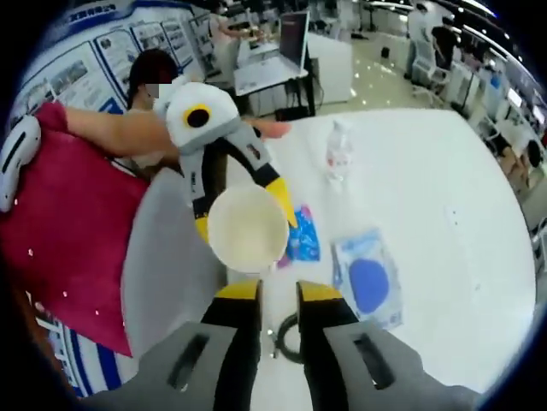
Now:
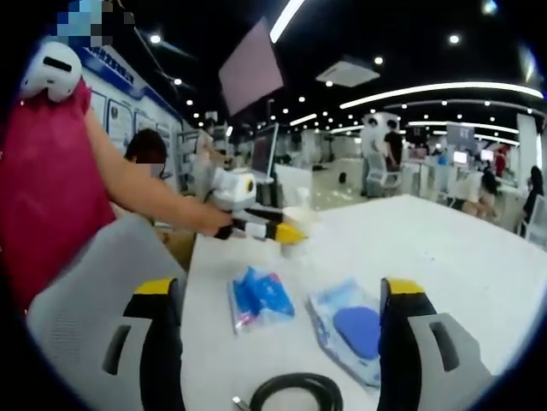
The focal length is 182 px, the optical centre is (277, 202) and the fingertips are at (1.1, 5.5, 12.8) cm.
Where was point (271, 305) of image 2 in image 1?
[300, 248]
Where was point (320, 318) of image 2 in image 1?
[339, 265]
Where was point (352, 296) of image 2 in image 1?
[372, 248]
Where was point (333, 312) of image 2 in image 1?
[352, 260]
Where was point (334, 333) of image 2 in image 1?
[347, 281]
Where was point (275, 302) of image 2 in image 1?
[304, 242]
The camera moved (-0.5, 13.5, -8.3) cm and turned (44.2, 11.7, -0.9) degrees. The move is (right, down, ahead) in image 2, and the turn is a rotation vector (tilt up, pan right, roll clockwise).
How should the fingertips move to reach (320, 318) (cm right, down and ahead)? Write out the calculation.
Match in image 1: (339, 265)
Lens distortion: noticeable, but triangulation still works here
With the camera's turn undone = (339, 265) rotated by (-44.2, -11.7, 0.9) degrees = (335, 542)
Shift in y = 542 − 318 = 224 px
Pixels from centre = 542 − 202 = 340 px
Depth = (focal length × move down − pixels from centre × move ahead) / shift = (182 × 13.5 − 340 × (-8.3)) / 224 = (2457 − (-2822)) / 224 = 5279 / 224 = 23.6 cm
Right of the camera ≈ 6.7 cm
Down from the camera ≈ 18.0 cm
From the fingertips = (right, down, depth) − fingertips = (6.7, 18.0, 23.6) − (1.1, 5.5, 12.8) = (5.6, 12.5, 10.8) cm
Would the fingertips close on that exact spot? no
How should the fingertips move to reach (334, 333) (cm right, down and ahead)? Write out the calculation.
Match in image 1: (347, 281)
Lens distortion: noticeable, but triangulation still works here
With the camera's turn undone = (347, 281) rotated by (-44.2, -11.7, 0.9) degrees = (361, 607)
Shift in y = 607 − 333 = 274 px
Pixels from centre = 607 − 202 = 405 px
Depth = (focal length × move down − pixels from centre × move ahead) / shift = (182 × 13.5 − 405 × (-8.3)) / 274 = (2457 − (-3361.5)) / 274 = 5818.5 / 274 = 21.2 cm
Right of the camera ≈ 8.7 cm
Down from the camera ≈ 19.8 cm
From the fingertips = (right, down, depth) − fingertips = (8.7, 19.8, 21.2) − (1.1, 5.5, 12.8) = (7.6, 14.3, 8.4) cm
Would the fingertips close on that exact spot? no
